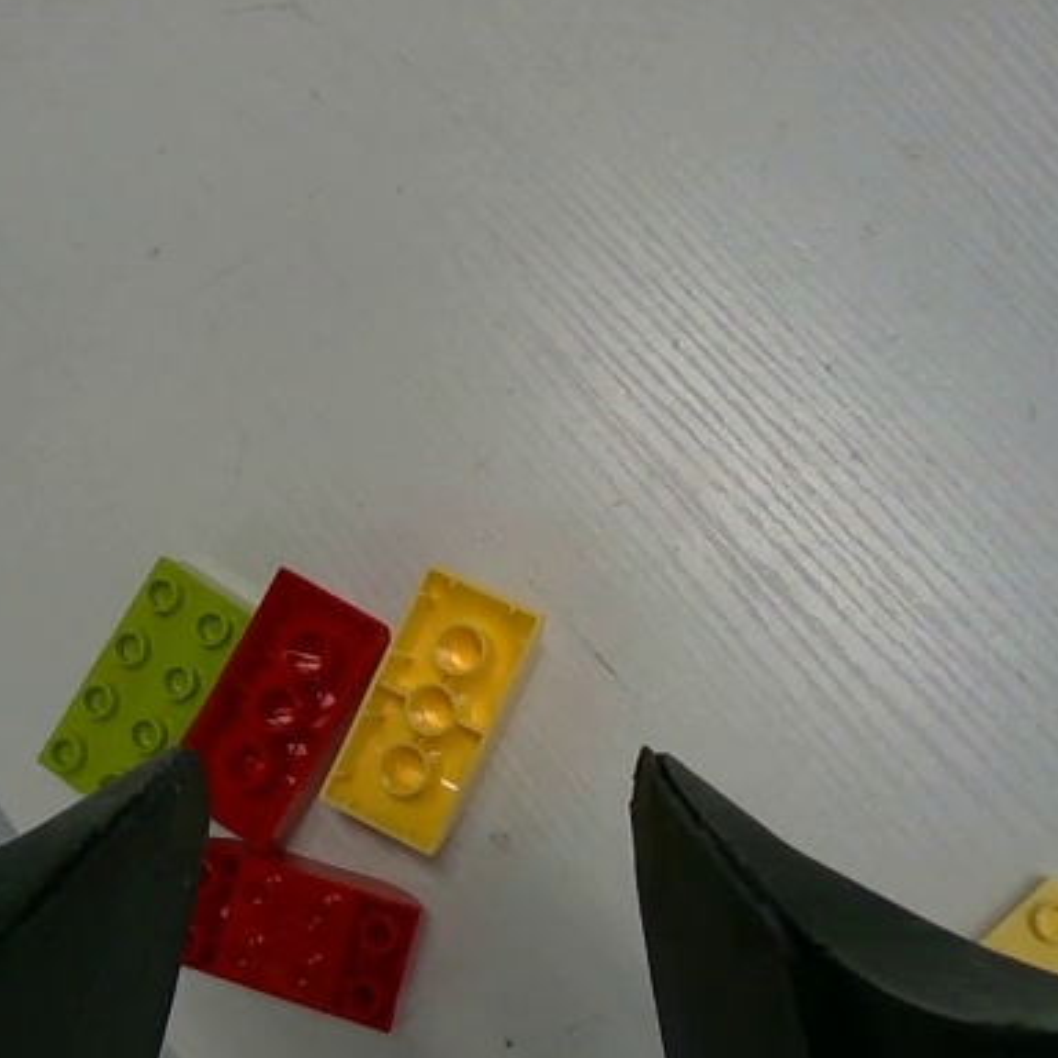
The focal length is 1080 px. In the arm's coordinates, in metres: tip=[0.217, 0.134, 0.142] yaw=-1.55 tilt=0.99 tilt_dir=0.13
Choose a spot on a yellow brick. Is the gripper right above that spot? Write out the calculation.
Yellow brick: at (403, 775)
Where the gripper would land: (523, 767)
Gap right in the image ≈ -0.027 m
Gap up in the image ≈ -0.002 m
Image right, in the arm's axes = (cos(yaw), sin(yaw)) = (cos(-1.55), sin(-1.55)) = (0.021, -1.000)
Image up, in the arm's axes = (-sin(yaw), cos(yaw)) = (1.000, 0.021)
Move = gap right * image right + gap up * image up = -0.027 * (0.021, -1.000) + (-0.002) * (1.000, 0.021) = (-0.003, 0.027) m
Target = tip + move = (0.217, 0.134) + (-0.003, 0.027) = (0.214, 0.161) m
Distance to move = sqrt((-0.003)^2 + 0.027^2) = 0.027 m
Lined up (within 0.02 m)? 0.027 >= 0.02, so no
